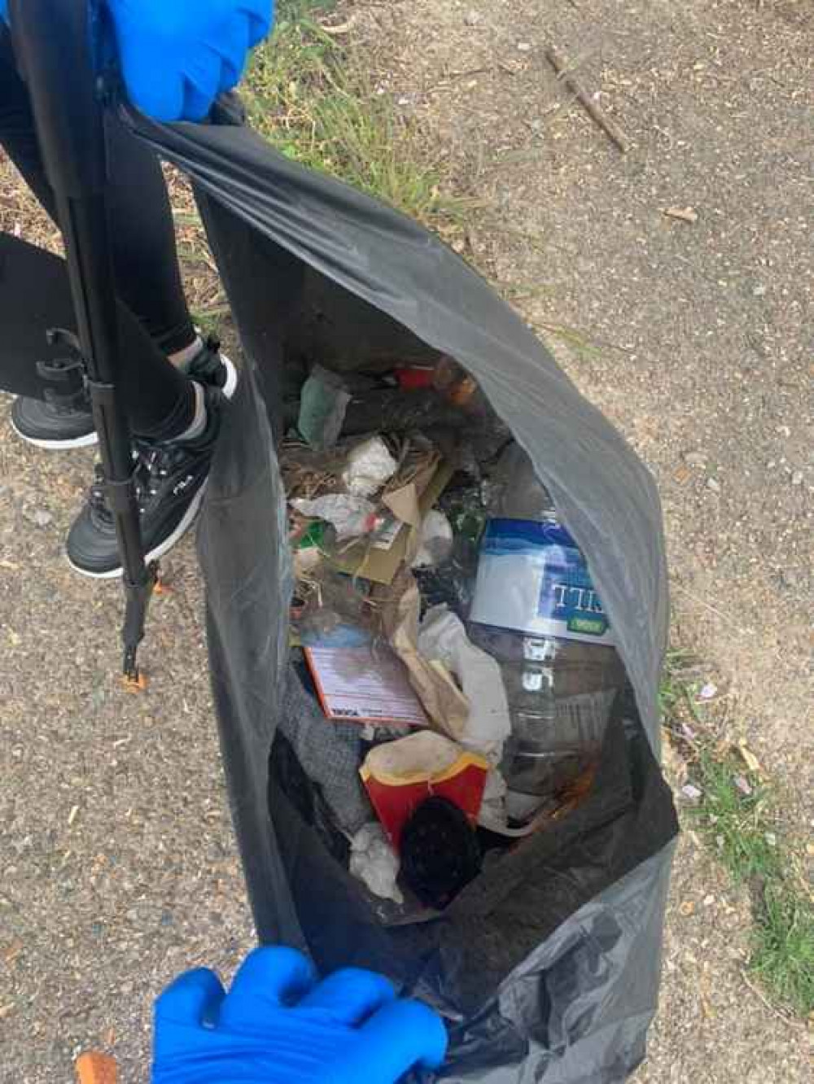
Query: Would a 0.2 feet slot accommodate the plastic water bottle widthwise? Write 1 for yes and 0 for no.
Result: 0
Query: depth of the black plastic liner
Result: 3.8 feet
